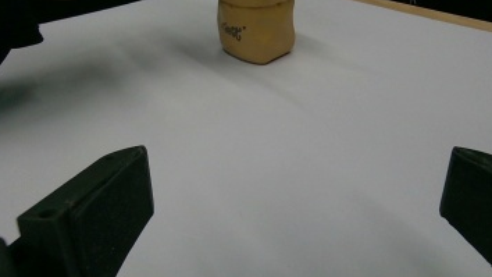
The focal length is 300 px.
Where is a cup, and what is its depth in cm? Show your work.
Location: (257, 24)
Endpoints: (217, 21), (292, 21)
Span in the image = 292 − 217 = 75 px
Real span ≈ 7.8 cm
Distance = focal length × real span ÷ span in the image = 300 × 7.8 ÷ 75 = 31.2 cm
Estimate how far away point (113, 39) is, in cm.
38.0
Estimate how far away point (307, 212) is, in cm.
17.4
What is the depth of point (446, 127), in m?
0.22
